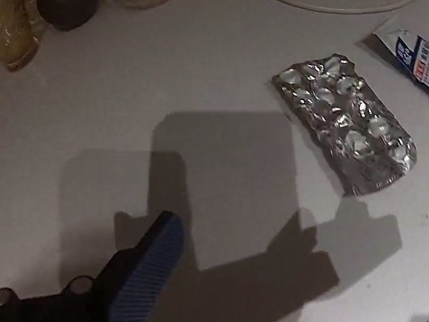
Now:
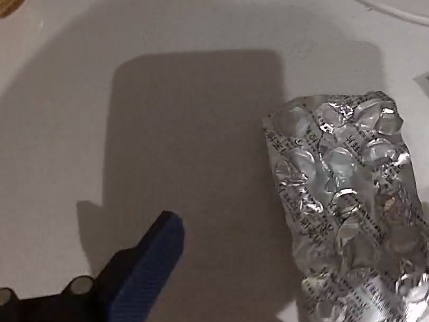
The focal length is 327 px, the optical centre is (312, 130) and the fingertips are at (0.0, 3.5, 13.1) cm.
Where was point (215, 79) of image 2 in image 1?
[230, 69]
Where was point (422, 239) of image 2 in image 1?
[390, 121]
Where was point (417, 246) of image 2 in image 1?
[389, 126]
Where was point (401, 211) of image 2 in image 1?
[371, 111]
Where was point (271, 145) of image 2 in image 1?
[284, 89]
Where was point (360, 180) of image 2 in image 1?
[340, 102]
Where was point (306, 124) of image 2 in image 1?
[299, 77]
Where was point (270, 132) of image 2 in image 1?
[282, 83]
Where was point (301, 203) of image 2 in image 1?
[312, 115]
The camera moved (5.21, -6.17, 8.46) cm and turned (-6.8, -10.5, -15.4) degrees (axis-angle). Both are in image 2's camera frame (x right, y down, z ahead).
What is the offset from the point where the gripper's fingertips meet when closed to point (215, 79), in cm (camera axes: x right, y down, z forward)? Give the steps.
In image 1: (230, 69)
Lens distortion: small
Without the rotation = (230, 69) rotated by (6.8, 10.5, 15.4) degrees = (314, 18)
Parallax in x = 314 − 215 = 99 px
Pixels from centre = 314 − 312 = 2 px
Depth = (focal length × move right − pixels from centre × move ahead) / parallax = (327 × 5.21 − 2 × 8.46) / 99 = (1703.67 − 16.92) / 99 = 1686.75 / 99 = 17.0 cm
Right of the camera ≈ -5.3 cm
Down from the camera ≈ -2.7 cm
From the fingertips = (right, down, depth) − fingertips = (-5.3, -2.7, 17.0) − (0.0, 3.5, 13.1) = (-5.3, -6.2, 3.9) cm
Is that point where the fingertips would close? no
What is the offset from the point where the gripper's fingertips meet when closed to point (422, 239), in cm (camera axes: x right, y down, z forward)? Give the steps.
In image 1: (390, 121)
Lens distortion: significant, but it mostly cancels in the depth
Without the rotation = (390, 121) rotated by (6.8, 10.5, 15.4) degrees = (462, 111)
Parallax in y = 111 − 239 = -128 px
Pixels from centre = 111 − 130 = -19 px
Depth = (focal length × move down − pixels from centre × move ahead) / parallax = (327 × (-6.17) − (-19) × 8.46) / (-128) = (-2017.59 − (-160.74)) / (-128) = -1856.85 / (-128) = 14.5 cm
Right of the camera ≈ 5.3 cm
Down from the camera ≈ 5.2 cm
From the fingertips = (right, down, depth) − fingertips = (5.3, 5.2, 14.5) − (0.0, 3.5, 13.1) = (5.3, 1.7, 1.4) cm
Is that point where the fingertips would close? no
